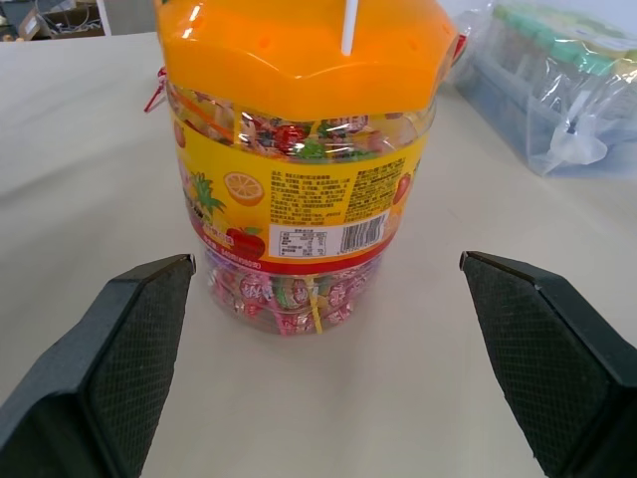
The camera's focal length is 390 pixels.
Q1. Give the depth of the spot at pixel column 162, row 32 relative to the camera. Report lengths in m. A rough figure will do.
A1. 0.14 meters

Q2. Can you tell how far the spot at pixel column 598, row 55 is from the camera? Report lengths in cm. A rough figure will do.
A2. 39 centimeters

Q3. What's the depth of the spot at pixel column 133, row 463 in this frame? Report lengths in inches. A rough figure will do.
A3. 3 inches

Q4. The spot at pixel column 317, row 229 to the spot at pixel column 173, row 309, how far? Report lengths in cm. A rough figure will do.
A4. 8 centimeters

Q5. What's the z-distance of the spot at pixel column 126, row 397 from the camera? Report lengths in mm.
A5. 64 millimeters

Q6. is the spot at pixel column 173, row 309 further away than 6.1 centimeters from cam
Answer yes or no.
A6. yes

